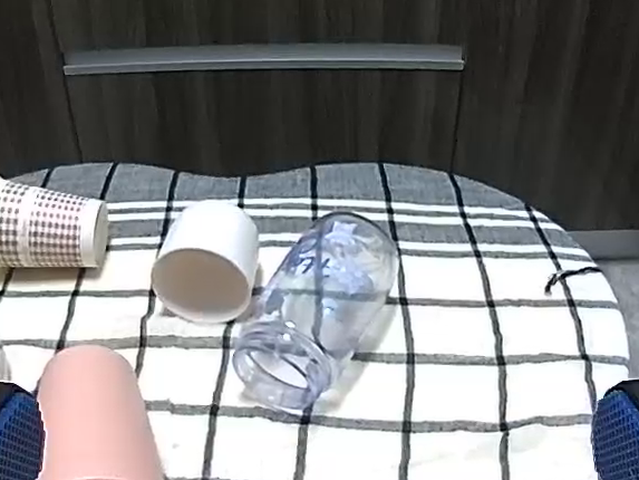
(1) To grab the white cup near (x=204, y=276) from the side while staying clear of the patterned paper cup near (x=25, y=226), approach from its right or left side, camera's view? Format: JSON
Solution: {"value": "right"}
(2) If the camera pans right, will the patterned paper cup near (x=25, y=226) drift toward the middle of the frame? Format: JSON
Solution: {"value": "no"}
(3) The white cup near (x=204, y=276) sits toward which compass direction, west or east, if this photo was taken with the camera level and looking south? Format: JSON
Solution: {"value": "east"}
